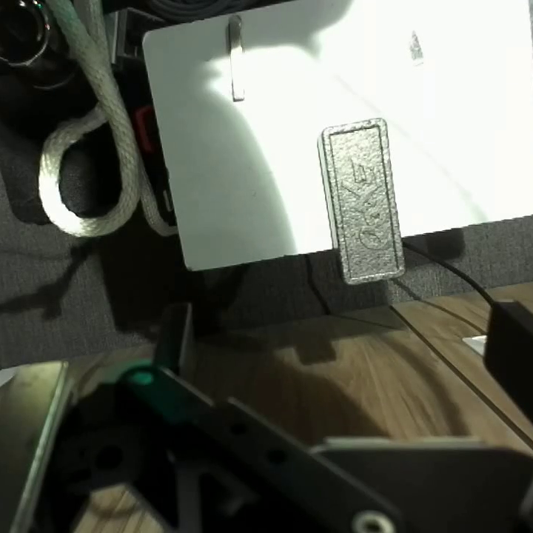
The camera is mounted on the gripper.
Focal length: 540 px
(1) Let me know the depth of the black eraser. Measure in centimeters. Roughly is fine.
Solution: 44 cm.
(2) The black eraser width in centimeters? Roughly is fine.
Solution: 5 cm.
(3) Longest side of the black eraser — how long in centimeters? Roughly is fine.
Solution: 13 cm.
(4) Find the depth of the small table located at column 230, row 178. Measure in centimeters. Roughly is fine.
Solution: 45 cm.
